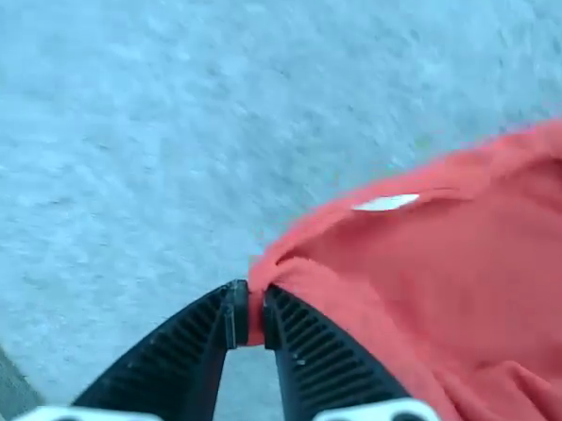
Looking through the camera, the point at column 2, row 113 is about 19.4 centimetres away.
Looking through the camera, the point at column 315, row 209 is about 20.1 centimetres away.
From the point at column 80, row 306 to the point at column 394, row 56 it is 19.1 centimetres.
